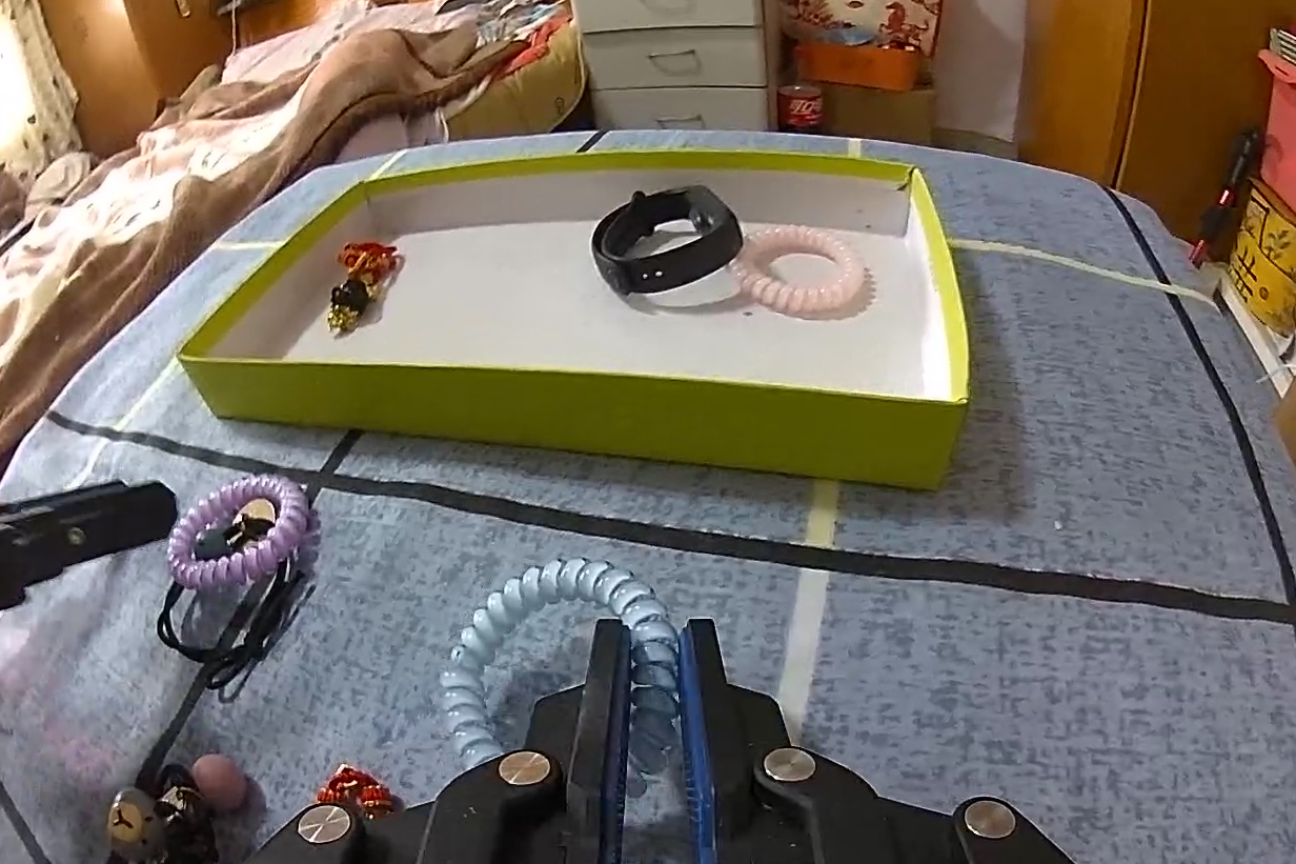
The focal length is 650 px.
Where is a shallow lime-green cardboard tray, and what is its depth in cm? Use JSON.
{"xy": [876, 439], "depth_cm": 15.4}
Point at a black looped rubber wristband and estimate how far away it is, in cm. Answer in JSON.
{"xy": [684, 263], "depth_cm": 21.6}
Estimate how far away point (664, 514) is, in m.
0.170
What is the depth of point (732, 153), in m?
0.249
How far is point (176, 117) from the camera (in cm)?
137.0
